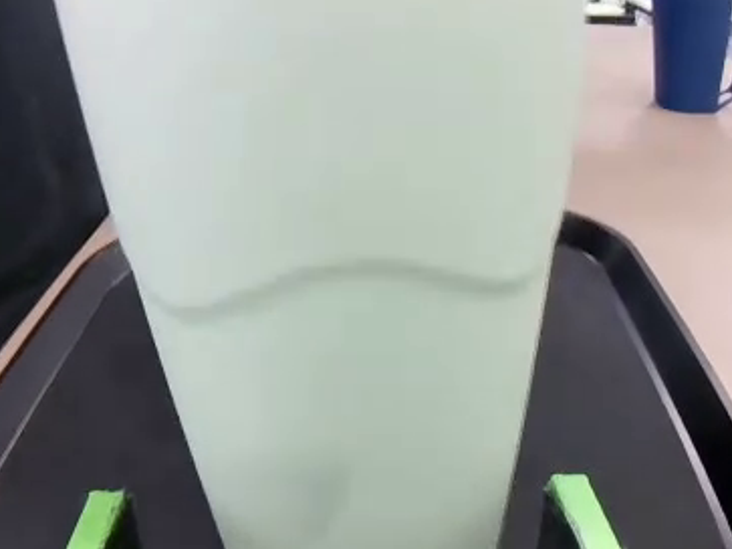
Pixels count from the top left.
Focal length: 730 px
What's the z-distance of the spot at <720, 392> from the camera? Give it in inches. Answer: Looks like 8.8 in.
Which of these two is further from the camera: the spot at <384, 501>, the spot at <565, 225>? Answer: The spot at <565, 225>, it's more distant.
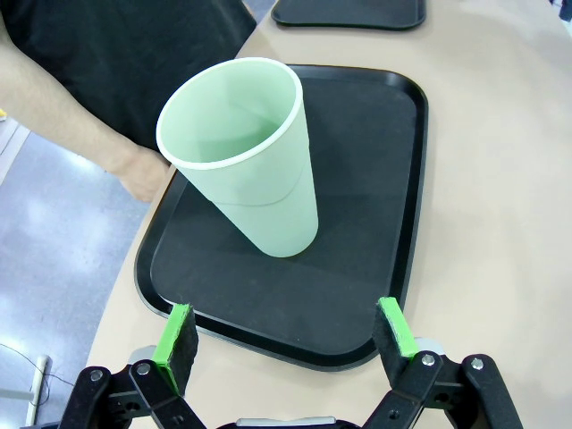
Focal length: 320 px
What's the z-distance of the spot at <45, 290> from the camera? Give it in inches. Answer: Looks like 57.1 in.
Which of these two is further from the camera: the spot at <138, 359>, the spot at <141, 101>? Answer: The spot at <141, 101>, it's more distant.
